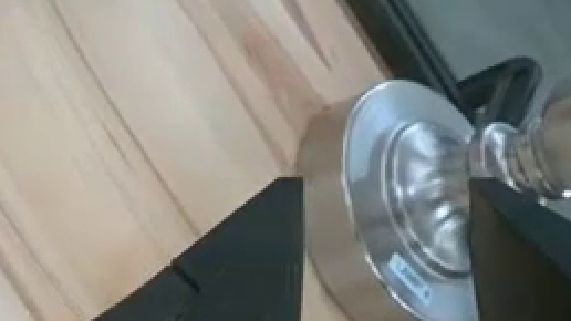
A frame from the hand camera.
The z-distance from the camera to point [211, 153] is 12.4 inches.
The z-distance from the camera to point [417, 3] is 81.0 inches.
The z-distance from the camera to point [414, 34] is 16.4 inches.
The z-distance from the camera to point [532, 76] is 17.2 inches.
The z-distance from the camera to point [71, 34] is 11.4 inches.
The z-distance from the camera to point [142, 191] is 11.3 inches.
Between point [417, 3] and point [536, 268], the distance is 81.3 inches.
